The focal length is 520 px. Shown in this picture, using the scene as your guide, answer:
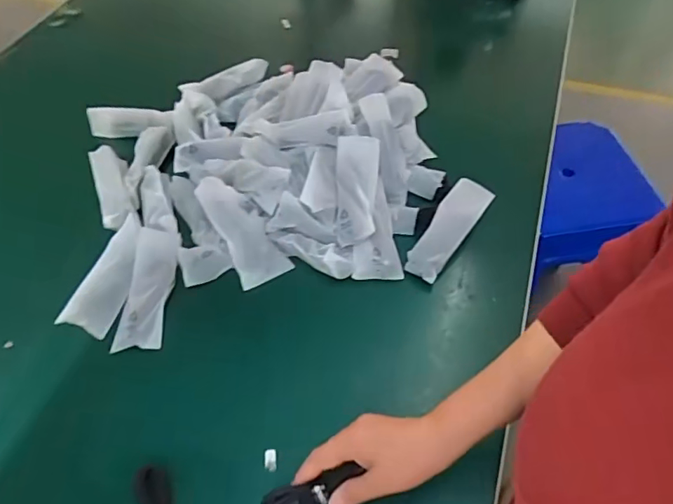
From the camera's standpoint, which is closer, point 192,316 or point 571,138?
point 192,316

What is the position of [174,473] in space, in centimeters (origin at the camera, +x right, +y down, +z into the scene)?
(-15.7, 21.4, 49.9)

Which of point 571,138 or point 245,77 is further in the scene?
point 571,138

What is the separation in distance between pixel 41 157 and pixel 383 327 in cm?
81.0

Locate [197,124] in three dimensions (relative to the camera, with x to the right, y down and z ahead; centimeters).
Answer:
(-21.2, -19.5, 78.7)

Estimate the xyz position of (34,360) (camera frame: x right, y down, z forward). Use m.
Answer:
(-0.339, 0.122, 0.581)

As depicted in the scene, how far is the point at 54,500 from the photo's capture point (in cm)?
49.4

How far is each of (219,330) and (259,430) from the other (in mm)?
128

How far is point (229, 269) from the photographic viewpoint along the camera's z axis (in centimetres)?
64.7

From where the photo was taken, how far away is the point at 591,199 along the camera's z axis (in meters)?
1.01

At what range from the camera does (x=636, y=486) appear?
188 millimetres

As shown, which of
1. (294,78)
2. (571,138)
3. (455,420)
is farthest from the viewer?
(571,138)

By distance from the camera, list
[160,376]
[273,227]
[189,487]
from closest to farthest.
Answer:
[189,487]
[160,376]
[273,227]

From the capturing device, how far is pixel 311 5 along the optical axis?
1196 mm

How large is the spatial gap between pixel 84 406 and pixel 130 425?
0.203 feet

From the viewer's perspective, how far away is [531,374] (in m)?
0.41

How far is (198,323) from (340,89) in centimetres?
39.1

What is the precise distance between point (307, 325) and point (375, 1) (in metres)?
0.90

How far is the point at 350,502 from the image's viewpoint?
0.45 metres

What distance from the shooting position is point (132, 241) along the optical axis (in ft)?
2.08

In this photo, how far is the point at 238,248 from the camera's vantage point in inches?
25.50

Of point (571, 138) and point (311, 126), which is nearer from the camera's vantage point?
point (311, 126)

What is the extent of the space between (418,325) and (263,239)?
220 mm
